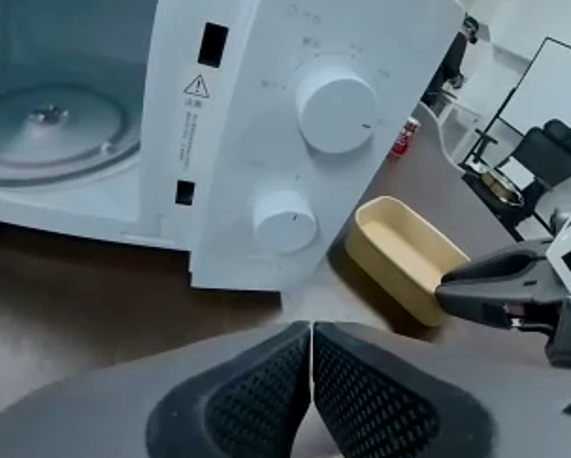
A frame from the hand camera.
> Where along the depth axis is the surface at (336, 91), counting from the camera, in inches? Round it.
4 in.
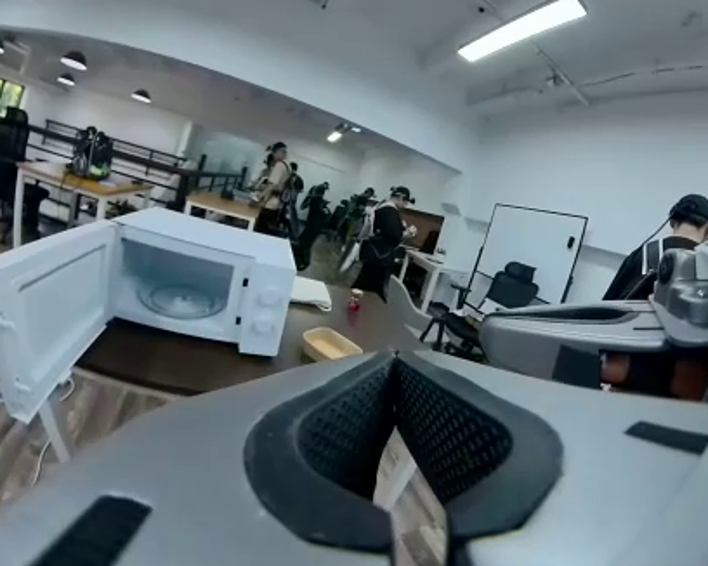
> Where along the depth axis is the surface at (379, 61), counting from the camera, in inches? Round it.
100 in.
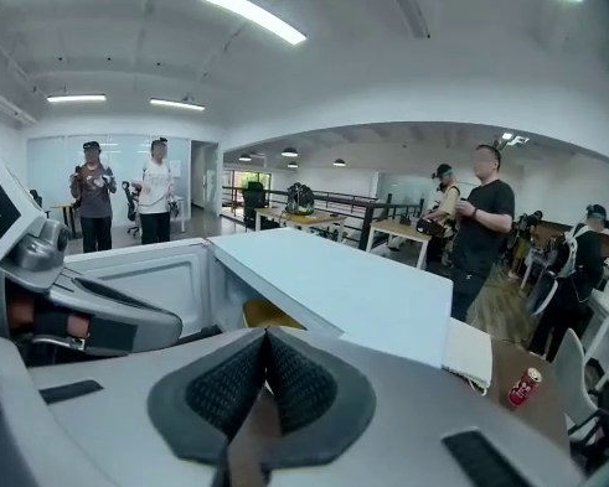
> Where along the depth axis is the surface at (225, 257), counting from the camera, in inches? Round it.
14 in.
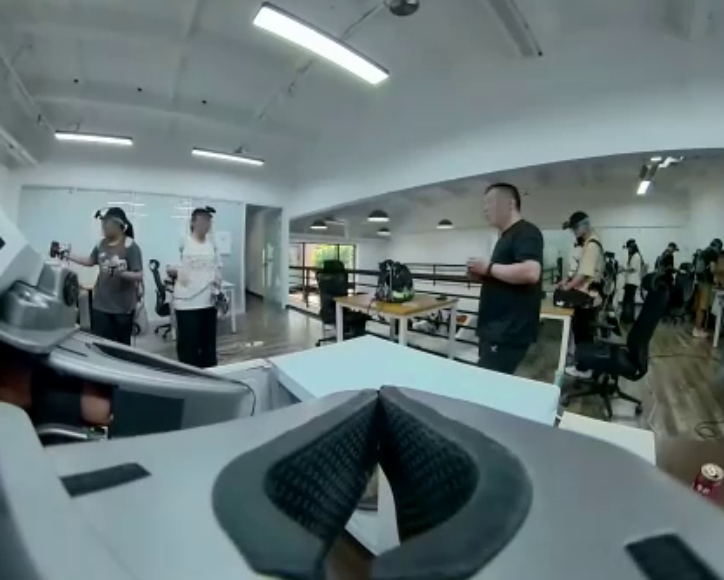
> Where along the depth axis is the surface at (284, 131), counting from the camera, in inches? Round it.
170 in.
